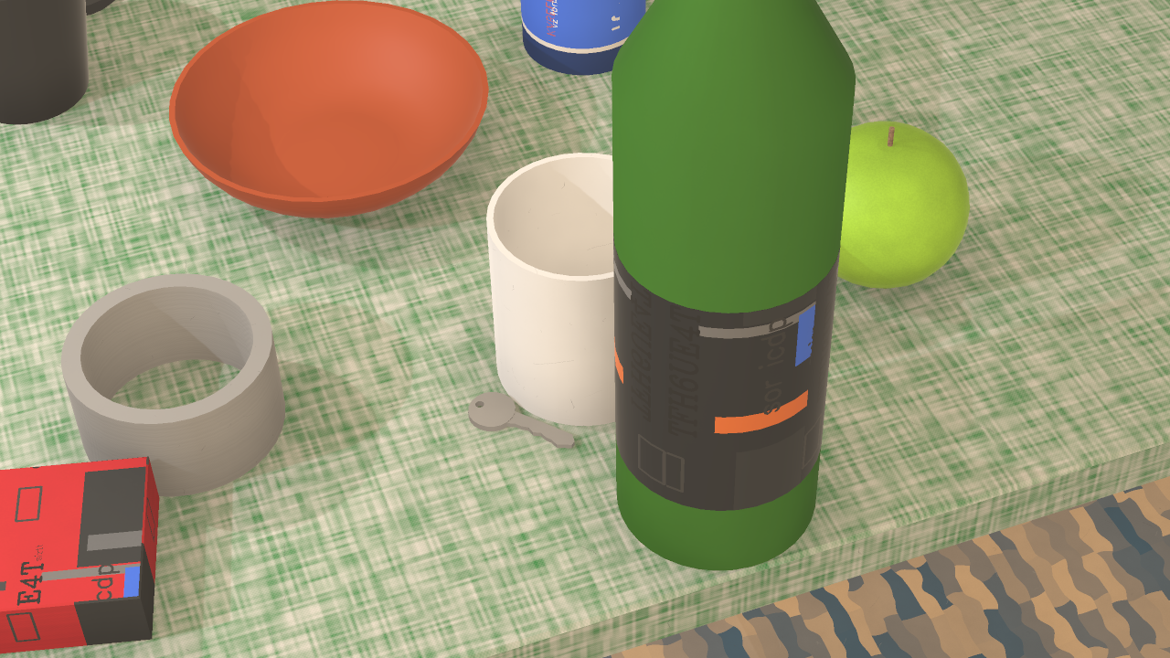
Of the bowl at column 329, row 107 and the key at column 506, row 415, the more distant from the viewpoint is the bowl.
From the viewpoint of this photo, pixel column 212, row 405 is 34.9 inches away.
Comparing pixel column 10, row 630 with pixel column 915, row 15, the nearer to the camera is pixel column 10, row 630.
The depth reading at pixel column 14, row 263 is 40.2 inches.
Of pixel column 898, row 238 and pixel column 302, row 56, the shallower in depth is pixel column 898, row 238.
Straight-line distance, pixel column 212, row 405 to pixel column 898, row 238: 12.6 inches.
